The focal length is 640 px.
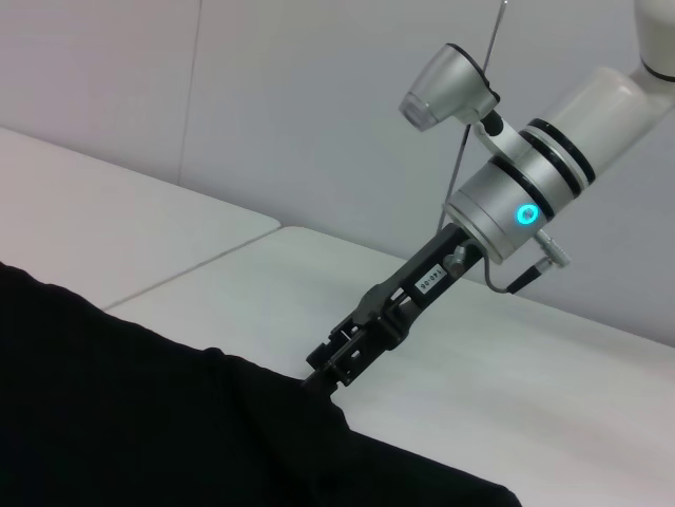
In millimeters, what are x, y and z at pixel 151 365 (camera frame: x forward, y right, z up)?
(465, -129, -78)

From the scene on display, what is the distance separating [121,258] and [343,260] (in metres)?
0.266

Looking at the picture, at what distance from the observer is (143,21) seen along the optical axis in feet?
2.930

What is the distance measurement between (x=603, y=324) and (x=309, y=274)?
362 mm

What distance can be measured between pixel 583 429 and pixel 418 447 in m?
0.163

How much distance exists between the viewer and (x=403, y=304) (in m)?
0.442

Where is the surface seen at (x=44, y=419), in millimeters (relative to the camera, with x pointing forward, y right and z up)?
(388, -171, -97)

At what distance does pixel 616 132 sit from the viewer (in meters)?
0.414

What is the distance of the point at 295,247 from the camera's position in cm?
79.5

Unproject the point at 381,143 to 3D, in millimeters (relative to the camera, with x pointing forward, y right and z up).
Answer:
(833, 66, 149)

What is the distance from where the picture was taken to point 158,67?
0.905 meters

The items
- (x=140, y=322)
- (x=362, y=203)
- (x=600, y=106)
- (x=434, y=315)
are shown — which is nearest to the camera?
(x=600, y=106)

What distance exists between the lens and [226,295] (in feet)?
2.031

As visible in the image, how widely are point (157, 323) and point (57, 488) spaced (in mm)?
207

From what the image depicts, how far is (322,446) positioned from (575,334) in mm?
423

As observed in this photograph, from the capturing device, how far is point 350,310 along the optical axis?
0.650 metres

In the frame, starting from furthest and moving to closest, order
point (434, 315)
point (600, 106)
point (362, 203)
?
point (362, 203), point (434, 315), point (600, 106)

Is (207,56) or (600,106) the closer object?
(600,106)

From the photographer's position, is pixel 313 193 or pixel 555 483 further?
pixel 313 193

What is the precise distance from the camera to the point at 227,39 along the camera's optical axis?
2.833 feet

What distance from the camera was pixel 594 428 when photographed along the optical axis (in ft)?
1.750

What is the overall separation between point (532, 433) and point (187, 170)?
0.621m

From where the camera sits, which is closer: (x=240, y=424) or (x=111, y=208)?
(x=240, y=424)
